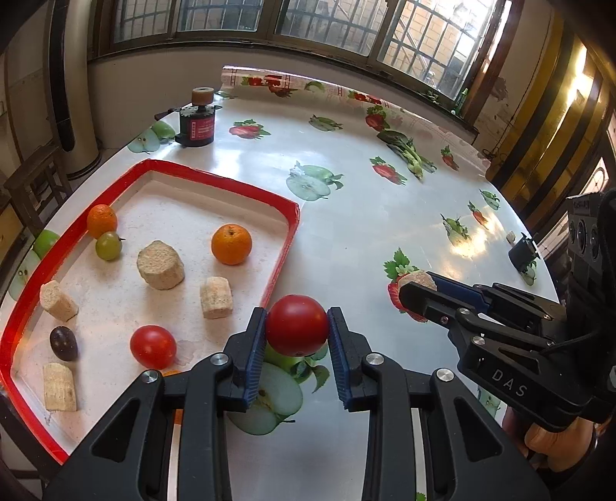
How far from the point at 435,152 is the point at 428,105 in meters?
0.793

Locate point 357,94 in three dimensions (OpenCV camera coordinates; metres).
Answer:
(0.147, -0.379, 0.463)

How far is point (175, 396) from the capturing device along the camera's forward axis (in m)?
0.060

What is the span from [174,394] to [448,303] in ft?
0.472

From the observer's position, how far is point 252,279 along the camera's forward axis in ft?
0.663

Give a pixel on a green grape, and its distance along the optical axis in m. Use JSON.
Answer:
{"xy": [108, 245], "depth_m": 0.163}

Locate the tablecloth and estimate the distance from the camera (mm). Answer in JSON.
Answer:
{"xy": [365, 231], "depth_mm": 283}

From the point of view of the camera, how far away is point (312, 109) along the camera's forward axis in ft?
1.692

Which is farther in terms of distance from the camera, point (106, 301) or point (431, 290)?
point (106, 301)

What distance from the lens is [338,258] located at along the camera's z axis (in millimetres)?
246

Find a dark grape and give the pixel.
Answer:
(63, 343)

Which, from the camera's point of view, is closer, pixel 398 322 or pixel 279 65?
pixel 398 322

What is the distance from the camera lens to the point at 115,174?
0.230m

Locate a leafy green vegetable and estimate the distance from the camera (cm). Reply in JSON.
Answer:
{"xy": [406, 151], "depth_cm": 46.8}

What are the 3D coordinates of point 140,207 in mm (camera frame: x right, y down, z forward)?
(-174, -51, 222)

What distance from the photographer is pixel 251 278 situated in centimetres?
20.3

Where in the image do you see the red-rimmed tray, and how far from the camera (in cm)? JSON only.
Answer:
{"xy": [283, 252], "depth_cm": 20.8}

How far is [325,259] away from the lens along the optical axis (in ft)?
0.791

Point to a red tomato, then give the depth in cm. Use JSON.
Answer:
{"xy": [297, 324], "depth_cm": 10.3}

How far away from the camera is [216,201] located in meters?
0.251

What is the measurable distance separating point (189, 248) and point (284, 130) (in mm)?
319

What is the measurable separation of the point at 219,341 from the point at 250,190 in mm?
153

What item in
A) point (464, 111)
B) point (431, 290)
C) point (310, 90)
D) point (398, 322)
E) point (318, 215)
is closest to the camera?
point (431, 290)
